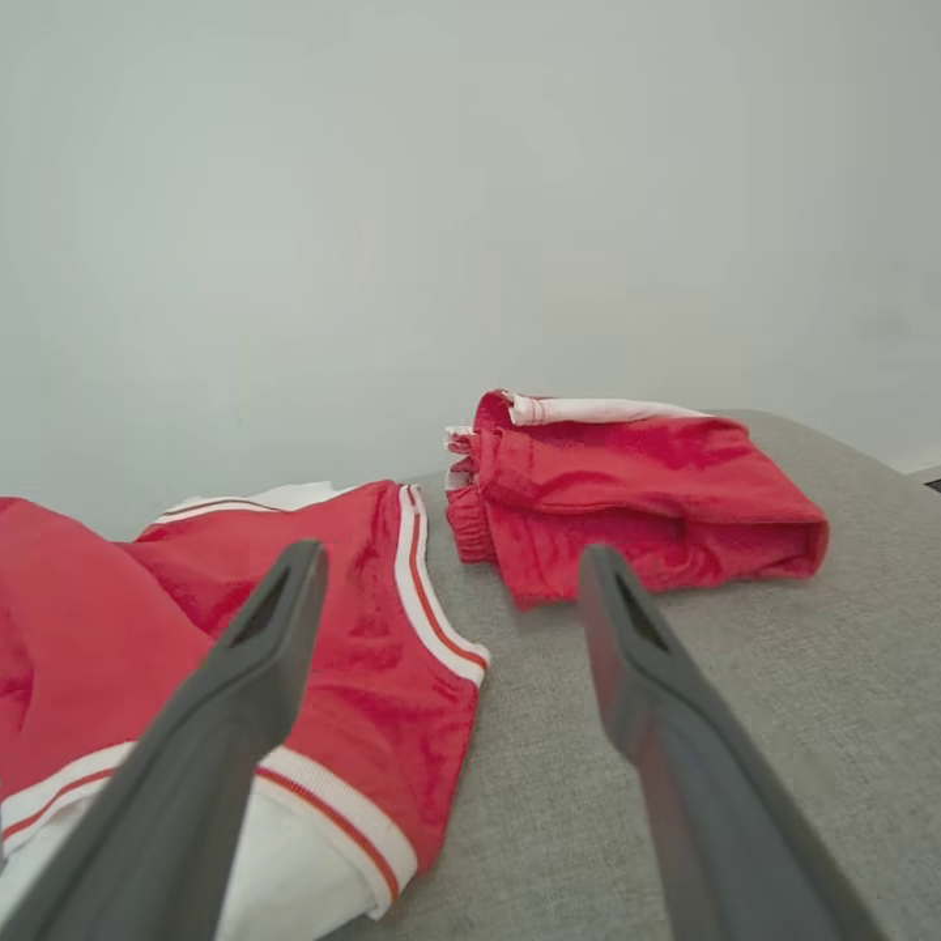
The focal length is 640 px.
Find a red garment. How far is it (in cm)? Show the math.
Position in the image: (659, 485)
Endpoints: (449, 497), (819, 509)
Span in the image = sqrt((819 - 449)^2 + (509 - 497)^2) = 370 px
Physical span: about 15.9 cm
Depth = focal length * physical span / span in the image = 640 * 15.9 / 370 = 27.5 cm
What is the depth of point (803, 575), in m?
0.27
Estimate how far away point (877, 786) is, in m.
0.19
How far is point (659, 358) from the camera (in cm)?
69.0
